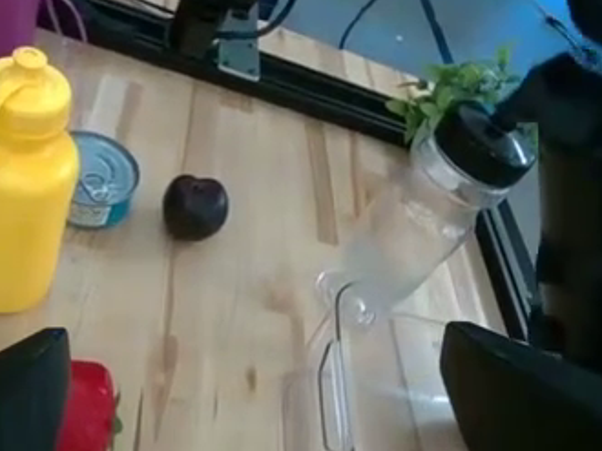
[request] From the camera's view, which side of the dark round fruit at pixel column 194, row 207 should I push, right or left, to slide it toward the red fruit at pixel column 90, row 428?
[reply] right
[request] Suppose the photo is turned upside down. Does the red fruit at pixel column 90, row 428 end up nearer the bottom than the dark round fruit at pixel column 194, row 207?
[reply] no
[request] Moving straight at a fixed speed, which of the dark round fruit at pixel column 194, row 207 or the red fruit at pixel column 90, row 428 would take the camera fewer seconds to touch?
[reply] the red fruit
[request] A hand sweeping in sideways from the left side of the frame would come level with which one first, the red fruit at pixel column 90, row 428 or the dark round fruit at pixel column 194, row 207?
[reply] the red fruit
